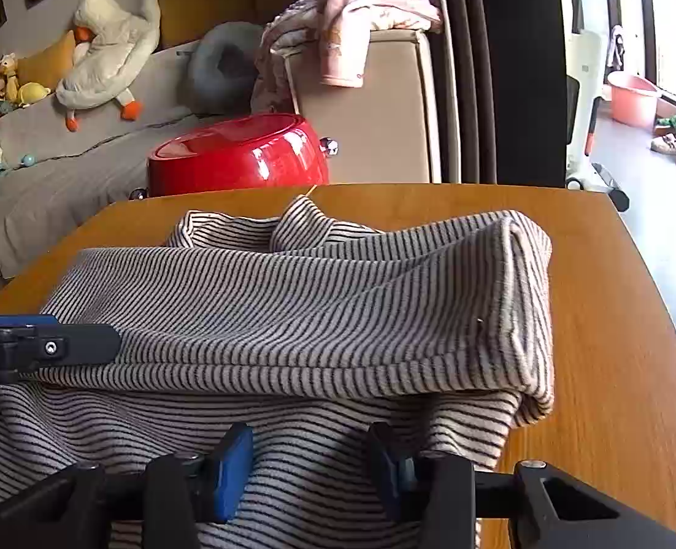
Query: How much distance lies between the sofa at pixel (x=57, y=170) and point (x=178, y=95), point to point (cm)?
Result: approx. 47.9 cm
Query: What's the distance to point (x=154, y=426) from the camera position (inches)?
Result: approx. 6.3 in
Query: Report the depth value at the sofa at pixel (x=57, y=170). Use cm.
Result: approx. 123.3 cm
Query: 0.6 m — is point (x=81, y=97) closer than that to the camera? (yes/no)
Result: no
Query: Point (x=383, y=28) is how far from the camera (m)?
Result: approx. 0.738 m
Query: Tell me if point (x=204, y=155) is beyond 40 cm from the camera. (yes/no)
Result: yes
